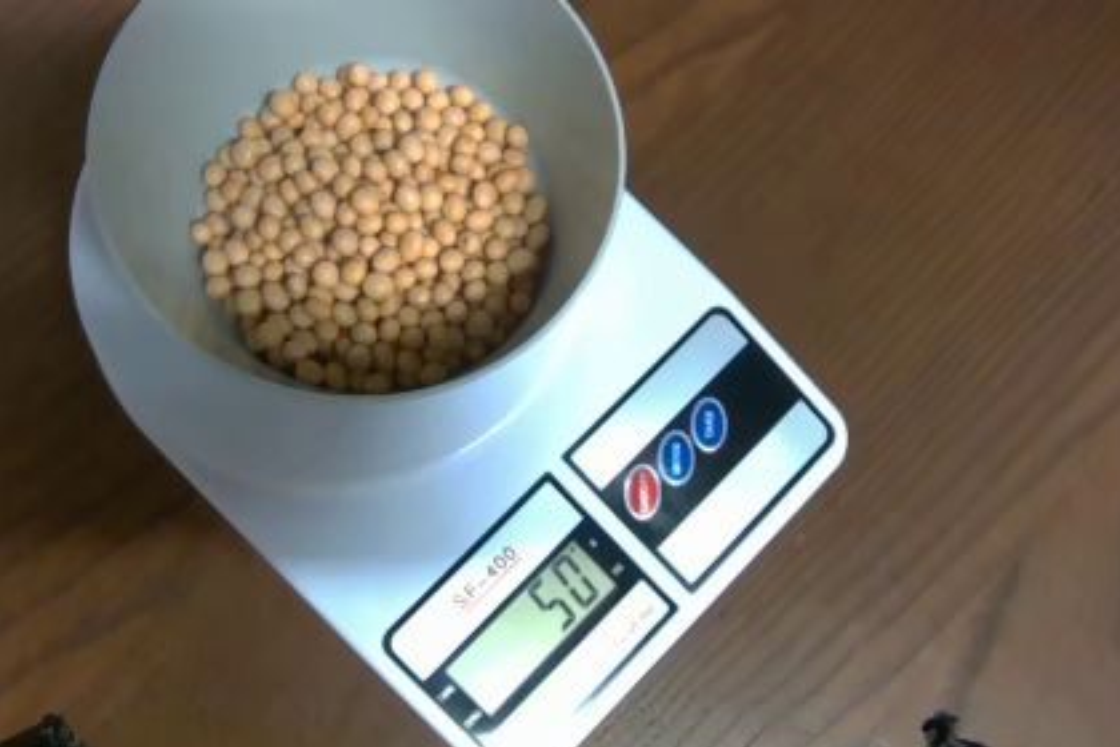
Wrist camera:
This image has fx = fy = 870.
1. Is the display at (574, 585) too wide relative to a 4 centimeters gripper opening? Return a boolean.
false
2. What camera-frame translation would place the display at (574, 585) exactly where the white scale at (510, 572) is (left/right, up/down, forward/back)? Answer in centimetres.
left: 1.8 centimeters / up: 0.4 centimeters / back: 0.3 centimeters
